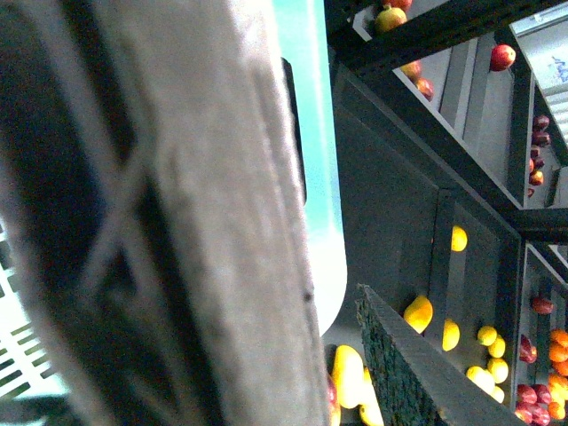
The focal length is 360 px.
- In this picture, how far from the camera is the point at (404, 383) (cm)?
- 7.2 cm.
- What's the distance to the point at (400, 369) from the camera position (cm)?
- 7.3 cm.
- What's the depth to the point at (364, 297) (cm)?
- 9.5 cm.
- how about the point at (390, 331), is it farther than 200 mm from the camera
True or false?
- False.
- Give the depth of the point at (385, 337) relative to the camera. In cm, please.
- 8.0 cm.
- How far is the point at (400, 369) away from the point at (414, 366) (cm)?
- 0.5 cm.
